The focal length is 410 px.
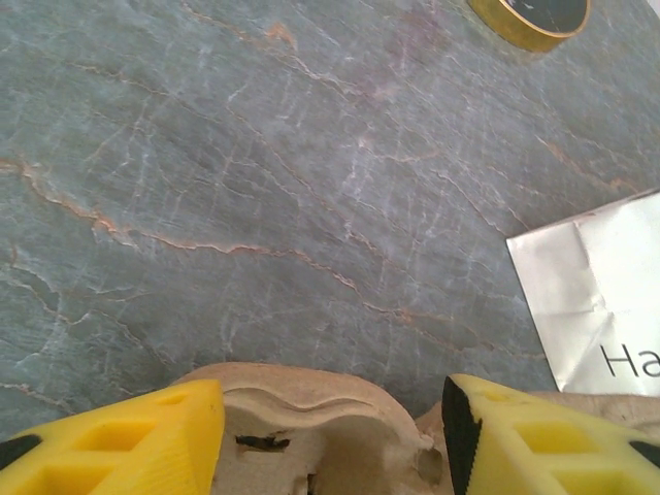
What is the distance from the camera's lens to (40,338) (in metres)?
0.16

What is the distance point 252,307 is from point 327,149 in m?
0.10

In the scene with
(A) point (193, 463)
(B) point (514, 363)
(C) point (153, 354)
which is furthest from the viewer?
(B) point (514, 363)

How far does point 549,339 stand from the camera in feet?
0.88

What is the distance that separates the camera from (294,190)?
220 mm

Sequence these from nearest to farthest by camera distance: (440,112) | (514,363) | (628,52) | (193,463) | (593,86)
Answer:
(193,463)
(514,363)
(440,112)
(593,86)
(628,52)

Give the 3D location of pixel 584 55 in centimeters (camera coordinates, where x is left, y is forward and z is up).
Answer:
(-24.7, 38.3, 18.4)

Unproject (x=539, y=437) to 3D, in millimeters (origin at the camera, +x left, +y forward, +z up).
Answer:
(-38, 71, -33)

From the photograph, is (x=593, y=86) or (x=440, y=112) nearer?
(x=440, y=112)

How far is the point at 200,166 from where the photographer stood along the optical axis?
0.20 metres

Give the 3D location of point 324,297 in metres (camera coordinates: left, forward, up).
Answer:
(0.000, 0.215, -0.026)

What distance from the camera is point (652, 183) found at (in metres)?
0.39

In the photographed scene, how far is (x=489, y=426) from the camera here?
6.8cm

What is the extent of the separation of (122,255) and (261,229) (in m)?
0.07

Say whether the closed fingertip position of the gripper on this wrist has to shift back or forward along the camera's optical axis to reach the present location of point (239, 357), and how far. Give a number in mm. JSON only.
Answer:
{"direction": "forward", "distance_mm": 96}

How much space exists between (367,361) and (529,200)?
0.601 feet

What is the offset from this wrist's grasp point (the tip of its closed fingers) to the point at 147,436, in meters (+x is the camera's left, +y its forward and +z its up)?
(0.031, -0.026, 0.003)

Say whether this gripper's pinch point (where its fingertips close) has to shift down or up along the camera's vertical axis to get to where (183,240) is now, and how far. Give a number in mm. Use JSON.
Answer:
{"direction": "up", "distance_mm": 38}

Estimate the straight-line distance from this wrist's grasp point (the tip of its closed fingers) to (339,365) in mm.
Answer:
120

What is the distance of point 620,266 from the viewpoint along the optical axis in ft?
0.72

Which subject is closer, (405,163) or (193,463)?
(193,463)

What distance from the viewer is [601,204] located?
34.2 centimetres

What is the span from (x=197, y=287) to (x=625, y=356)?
0.24 metres

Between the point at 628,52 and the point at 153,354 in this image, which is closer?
the point at 153,354

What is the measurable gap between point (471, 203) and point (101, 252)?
0.733 ft

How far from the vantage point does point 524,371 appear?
264 millimetres

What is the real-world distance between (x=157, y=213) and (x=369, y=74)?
6.37 inches
